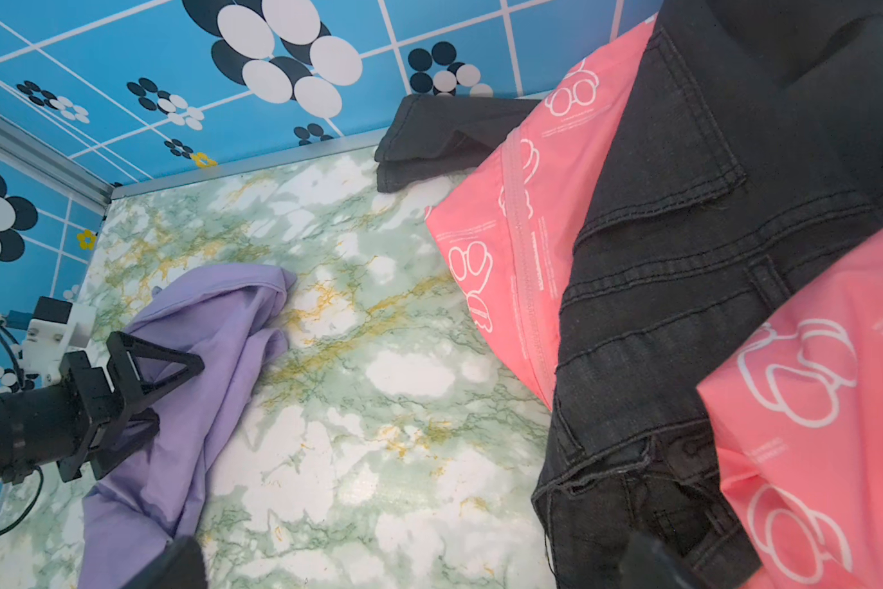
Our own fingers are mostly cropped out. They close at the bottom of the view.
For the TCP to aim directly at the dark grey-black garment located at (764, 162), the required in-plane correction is 18.6 cm right and 5.1 cm up.
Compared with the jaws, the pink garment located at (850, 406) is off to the right.
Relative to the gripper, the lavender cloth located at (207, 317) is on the left.
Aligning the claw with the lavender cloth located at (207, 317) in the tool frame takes 20.1 cm left and 11.6 cm down.
